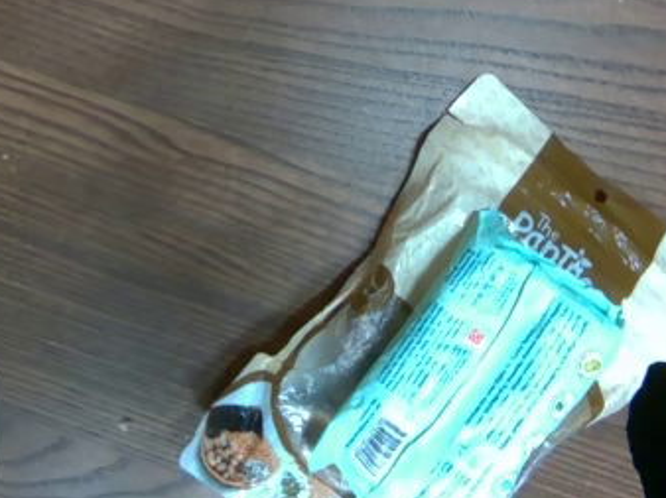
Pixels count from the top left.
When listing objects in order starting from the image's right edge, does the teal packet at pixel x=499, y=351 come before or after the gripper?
Before.
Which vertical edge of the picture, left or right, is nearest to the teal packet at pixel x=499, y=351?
Right.
